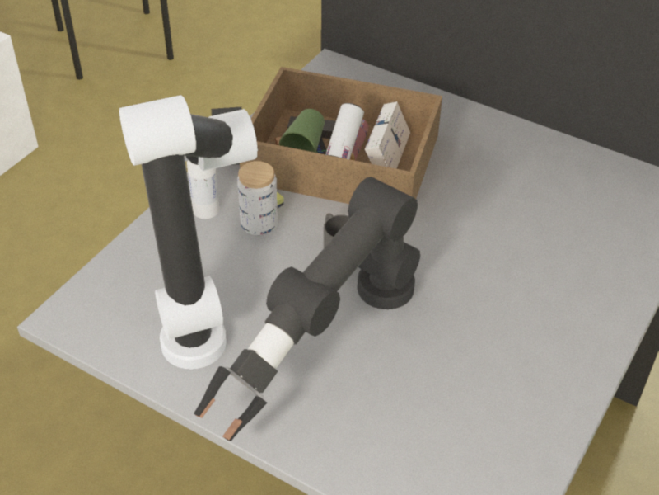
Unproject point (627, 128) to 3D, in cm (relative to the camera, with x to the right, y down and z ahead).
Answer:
(69.8, -27.9, 230.2)

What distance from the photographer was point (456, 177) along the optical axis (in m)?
2.285

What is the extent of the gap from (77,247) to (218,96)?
3.104ft

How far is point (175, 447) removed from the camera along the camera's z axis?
2.745 meters

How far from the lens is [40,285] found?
125.05 inches

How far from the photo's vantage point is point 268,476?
2683mm

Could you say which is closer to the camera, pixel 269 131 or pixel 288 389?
pixel 288 389

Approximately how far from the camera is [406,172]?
2113mm

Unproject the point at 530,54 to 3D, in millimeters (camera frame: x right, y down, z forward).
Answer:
(476, -454, 2320)

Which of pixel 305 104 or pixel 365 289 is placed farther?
pixel 305 104

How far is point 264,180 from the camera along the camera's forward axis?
6.698 ft

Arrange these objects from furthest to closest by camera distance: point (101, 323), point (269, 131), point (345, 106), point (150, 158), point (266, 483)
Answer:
point (266, 483)
point (269, 131)
point (345, 106)
point (101, 323)
point (150, 158)

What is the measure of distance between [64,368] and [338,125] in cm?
127.7

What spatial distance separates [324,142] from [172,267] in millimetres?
731

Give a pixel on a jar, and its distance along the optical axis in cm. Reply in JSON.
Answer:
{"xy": [257, 198], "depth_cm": 205.7}

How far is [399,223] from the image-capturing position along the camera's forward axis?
1.804 m

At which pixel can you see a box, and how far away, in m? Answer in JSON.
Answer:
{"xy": [388, 137], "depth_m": 2.257}

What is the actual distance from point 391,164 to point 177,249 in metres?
0.696

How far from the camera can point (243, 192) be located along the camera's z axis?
6.755 ft
